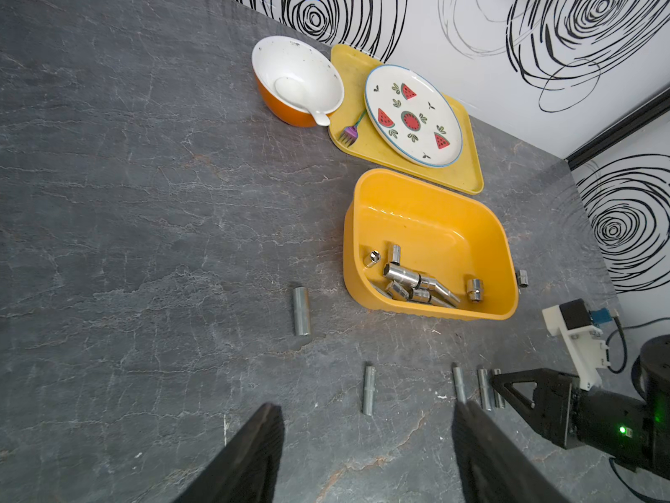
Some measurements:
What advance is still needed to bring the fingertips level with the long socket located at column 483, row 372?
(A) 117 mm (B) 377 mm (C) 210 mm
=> C
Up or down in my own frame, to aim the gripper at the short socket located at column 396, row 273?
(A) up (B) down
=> B
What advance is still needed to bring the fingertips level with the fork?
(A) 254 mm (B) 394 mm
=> B
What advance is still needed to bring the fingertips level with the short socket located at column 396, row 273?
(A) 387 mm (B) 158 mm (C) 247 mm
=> C
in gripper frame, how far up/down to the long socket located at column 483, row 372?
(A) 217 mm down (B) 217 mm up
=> A
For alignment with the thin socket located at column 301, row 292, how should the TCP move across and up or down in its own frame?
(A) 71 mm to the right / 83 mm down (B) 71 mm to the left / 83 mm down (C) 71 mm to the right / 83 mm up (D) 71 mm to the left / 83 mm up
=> B
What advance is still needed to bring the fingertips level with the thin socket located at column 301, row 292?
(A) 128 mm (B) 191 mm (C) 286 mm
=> B
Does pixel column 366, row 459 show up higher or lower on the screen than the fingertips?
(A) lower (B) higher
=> A
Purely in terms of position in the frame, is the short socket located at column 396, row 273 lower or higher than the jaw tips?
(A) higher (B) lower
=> A
